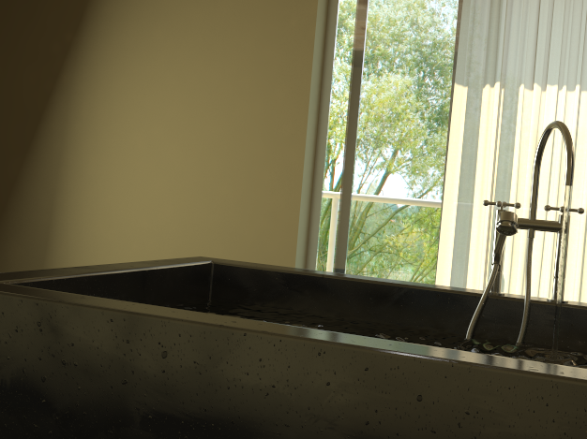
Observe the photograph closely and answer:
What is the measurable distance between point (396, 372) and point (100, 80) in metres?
4.43

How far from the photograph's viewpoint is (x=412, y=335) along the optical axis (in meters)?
2.14

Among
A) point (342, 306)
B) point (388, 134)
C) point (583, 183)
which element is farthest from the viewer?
point (388, 134)

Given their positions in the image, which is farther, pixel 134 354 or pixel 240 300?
pixel 240 300

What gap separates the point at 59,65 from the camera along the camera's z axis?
5.45 m

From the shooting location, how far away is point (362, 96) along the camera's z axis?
189 inches

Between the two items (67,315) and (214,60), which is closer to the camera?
(67,315)

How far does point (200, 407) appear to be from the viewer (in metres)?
1.39

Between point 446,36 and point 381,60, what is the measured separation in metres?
0.40

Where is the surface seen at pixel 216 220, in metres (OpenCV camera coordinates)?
(-0.46, 0.00, 4.99)

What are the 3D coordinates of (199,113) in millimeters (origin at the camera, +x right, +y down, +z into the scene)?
(-567, -641, 5041)

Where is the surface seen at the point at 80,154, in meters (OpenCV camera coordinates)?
(-1.36, -0.42, 5.38)

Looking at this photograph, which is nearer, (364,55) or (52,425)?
(52,425)

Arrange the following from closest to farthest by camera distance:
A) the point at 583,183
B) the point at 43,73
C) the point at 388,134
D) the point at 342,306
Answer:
the point at 342,306 < the point at 583,183 < the point at 388,134 < the point at 43,73

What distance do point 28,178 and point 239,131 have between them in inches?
61.2

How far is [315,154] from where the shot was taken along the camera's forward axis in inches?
194

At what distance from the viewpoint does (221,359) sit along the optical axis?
1374 millimetres

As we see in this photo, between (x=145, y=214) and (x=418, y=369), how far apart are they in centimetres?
410

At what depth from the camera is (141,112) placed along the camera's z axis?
5201mm

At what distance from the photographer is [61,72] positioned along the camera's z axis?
5.44 meters

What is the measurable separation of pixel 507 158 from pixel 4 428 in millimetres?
3263

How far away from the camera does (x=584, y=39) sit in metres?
4.12

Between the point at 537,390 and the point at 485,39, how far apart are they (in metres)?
3.43
